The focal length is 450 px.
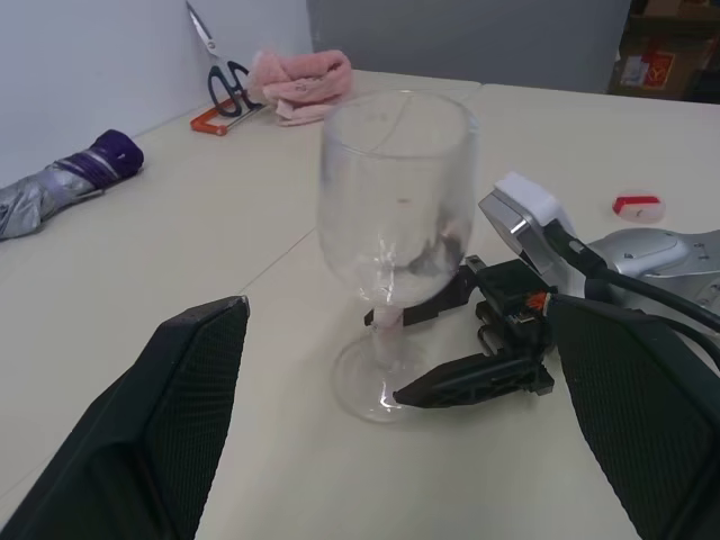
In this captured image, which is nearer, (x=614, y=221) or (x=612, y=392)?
(x=612, y=392)

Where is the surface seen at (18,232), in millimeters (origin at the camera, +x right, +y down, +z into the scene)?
(-341, -42, 435)

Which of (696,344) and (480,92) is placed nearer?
(696,344)

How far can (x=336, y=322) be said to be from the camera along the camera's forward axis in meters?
0.326

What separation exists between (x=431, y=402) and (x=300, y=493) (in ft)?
0.281

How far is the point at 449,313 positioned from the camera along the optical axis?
0.323 m

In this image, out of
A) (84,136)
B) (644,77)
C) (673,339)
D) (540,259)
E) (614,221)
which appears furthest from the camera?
(644,77)

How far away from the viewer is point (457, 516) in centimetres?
22.2

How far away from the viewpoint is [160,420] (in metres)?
0.060

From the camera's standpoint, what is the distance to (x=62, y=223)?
1.498 feet

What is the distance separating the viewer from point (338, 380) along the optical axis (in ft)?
0.946

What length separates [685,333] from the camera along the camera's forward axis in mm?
228

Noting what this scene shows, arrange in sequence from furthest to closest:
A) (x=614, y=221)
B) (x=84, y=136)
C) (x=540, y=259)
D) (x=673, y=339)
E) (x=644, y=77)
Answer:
(x=644, y=77) > (x=84, y=136) > (x=614, y=221) > (x=540, y=259) > (x=673, y=339)

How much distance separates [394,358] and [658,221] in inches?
10.74

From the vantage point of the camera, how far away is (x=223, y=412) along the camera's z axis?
0.274ft

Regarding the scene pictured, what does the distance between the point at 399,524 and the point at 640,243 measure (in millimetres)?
192

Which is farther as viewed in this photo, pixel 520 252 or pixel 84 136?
pixel 84 136

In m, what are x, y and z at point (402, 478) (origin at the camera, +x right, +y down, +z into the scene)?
(0.023, 0.111, 0.238)

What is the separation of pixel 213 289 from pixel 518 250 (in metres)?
0.245

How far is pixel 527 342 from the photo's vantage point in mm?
240

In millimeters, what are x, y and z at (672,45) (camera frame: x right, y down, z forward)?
(763, -562, 1069)

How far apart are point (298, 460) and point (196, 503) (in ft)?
0.631

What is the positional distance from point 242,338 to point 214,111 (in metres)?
0.621
